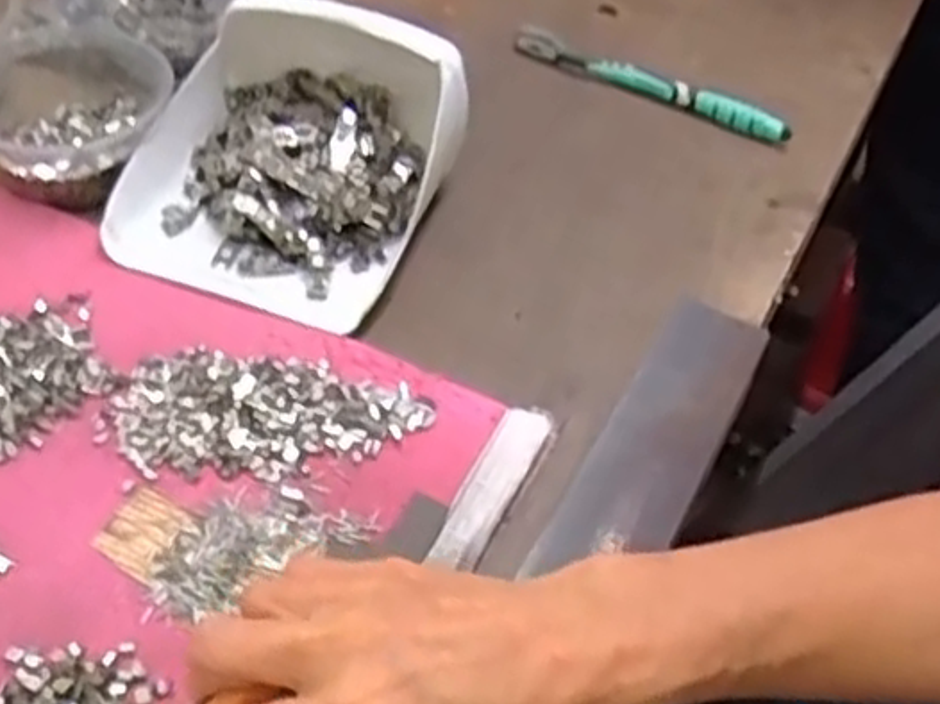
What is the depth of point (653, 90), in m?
0.72
